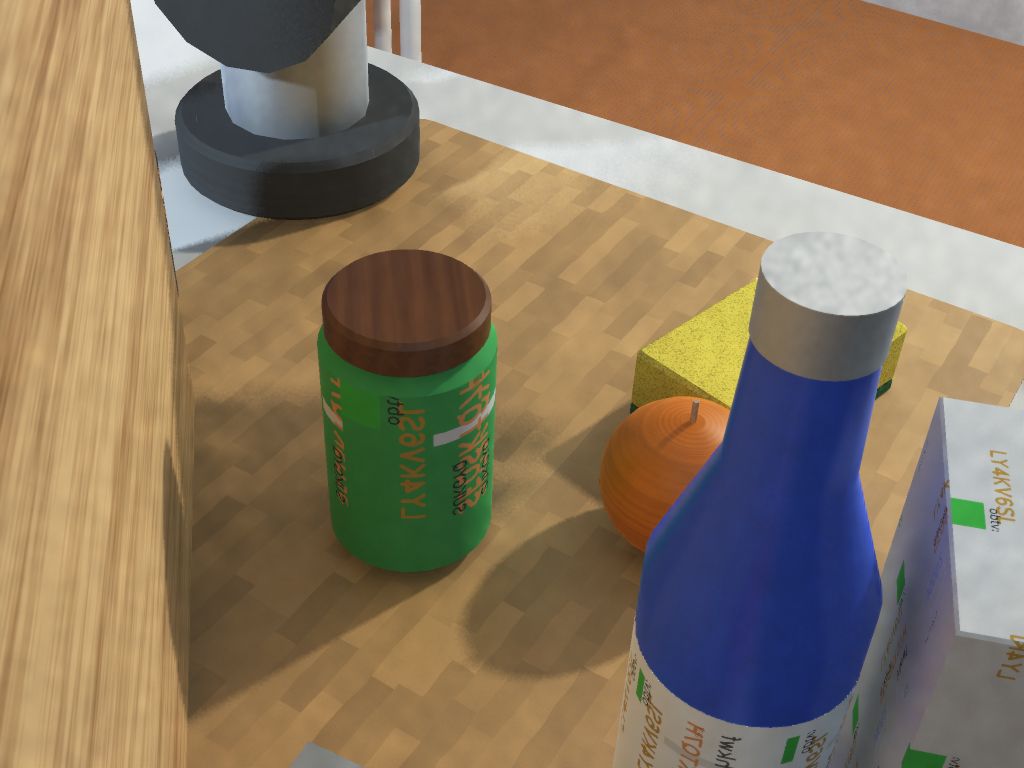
The distance of the jar near column 408, row 408 from the bottle near column 771, row 533 is about 18 cm.
The depth of the bottle near column 771, row 533 is 29 cm.
Along the camera's viewing axis, the jar near column 408, row 408 is 44 cm out.
The distance separating pixel column 742, row 765 and pixel column 656, row 667 is roughly 3 cm.
